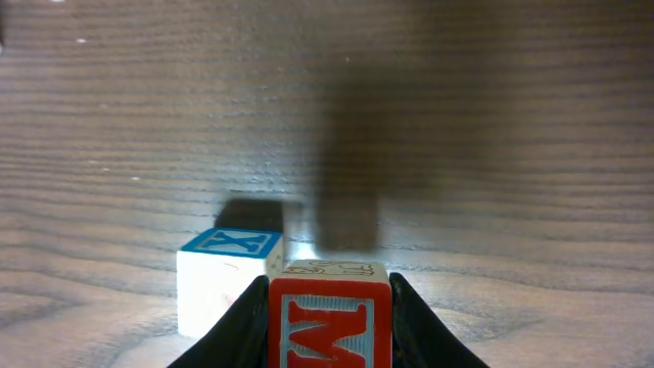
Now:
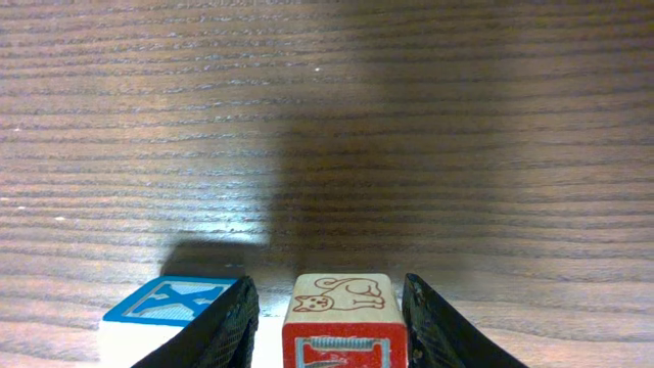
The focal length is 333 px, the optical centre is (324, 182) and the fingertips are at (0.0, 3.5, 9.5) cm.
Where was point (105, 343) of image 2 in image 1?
[182, 268]
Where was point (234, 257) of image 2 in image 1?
[274, 213]
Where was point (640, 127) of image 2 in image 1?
[617, 111]
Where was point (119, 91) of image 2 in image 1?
[185, 75]
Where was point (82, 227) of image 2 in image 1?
[152, 186]
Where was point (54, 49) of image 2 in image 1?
[135, 41]
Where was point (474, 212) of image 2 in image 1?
[474, 179]
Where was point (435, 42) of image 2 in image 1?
[446, 37]
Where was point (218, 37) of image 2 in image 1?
[266, 32]
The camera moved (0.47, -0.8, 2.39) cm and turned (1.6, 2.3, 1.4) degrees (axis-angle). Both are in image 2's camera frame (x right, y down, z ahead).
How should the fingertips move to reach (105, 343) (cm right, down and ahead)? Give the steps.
Same point in image 1: (182, 268)
Lens distortion: small
Without the rotation = (182, 268) rotated by (-1.6, -2.3, -1.4) degrees = (167, 283)
Shift in x = 167 − 105 = 62 px
Pixels from centre = 167 − 324 = -157 px
Depth = (focal length × move right − pixels from centre × move ahead) ÷ shift = (333 × 0.47 − (-157) × 2.39) ÷ 62 = (156.51 − (-375.23)) ÷ 62 = 531.74 ÷ 62 = 8.6 cm
Right of the camera = (x − centre x) × depth ÷ focal length = (105 − 324) × 8.6 ÷ 333 = -5.7 cm
Down from the camera = (y − centre y) × depth ÷ focal length = (343 − 182) × 8.6 ÷ 333 = 4.2 cm
From the fingertips = (right, down, depth) − fingertips = (-5.7, 4.2, 8.6) − (0.0, 3.5, 9.5) = (-5.7, 0.7, -0.9) cm
Between the fingers? no
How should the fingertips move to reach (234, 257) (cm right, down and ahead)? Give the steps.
Same point in image 1: (274, 213)
Lens distortion: small
Without the rotation = (274, 213) rotated by (-1.6, -2.3, -1.4) degrees = (261, 224)
Shift in y = 224 − 257 = -33 px
Pixels from centre = 224 − 182 = 42 px
Depth = (focal length × move down − pixels from centre × move ahead) ÷ shift = (333 × (-0.8) − 42 × 2.39) ÷ (-33) = (-266.4 − 100.38) ÷ (-33) = -366.78 ÷ (-33) = 11.1 cm
Right of the camera = (x − centre x) × depth ÷ focal length = (234 − 324) × 11.1 ÷ 333 = -3.0 cm
Down from the camera = (y − centre y) × depth ÷ focal length = (257 − 182) × 11.1 ÷ 333 = 2.5 cm
From the fingertips = (right, down, depth) − fingertips = (-3.0, 2.5, 11.1) − (0.0, 3.5, 9.5) = (-3.0, -1.0, 1.6) cm
Between the fingers? no
